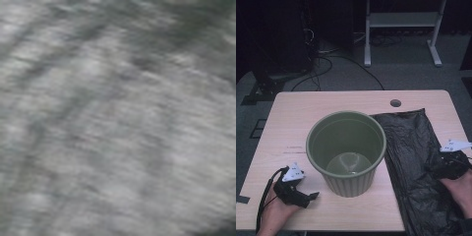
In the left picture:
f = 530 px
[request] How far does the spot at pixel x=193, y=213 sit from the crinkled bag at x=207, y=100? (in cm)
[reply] About 4cm
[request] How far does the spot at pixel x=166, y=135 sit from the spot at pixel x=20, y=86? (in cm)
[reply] About 5cm
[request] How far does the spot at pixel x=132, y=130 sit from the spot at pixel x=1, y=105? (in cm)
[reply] About 4cm
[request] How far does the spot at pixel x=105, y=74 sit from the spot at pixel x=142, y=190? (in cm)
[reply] About 4cm
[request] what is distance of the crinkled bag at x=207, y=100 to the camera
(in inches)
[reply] About 6in
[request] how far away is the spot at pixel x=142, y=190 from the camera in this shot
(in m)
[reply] About 0.15m
